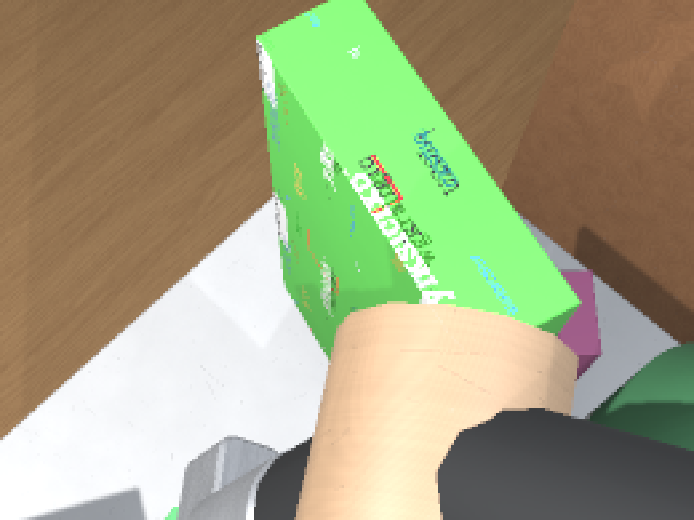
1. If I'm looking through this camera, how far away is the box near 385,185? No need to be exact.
0.40 m
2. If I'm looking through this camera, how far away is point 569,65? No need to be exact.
1.14 m
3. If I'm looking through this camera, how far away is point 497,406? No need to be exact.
0.27 m
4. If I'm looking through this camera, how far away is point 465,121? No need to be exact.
1.82 m
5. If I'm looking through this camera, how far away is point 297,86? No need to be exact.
0.42 m
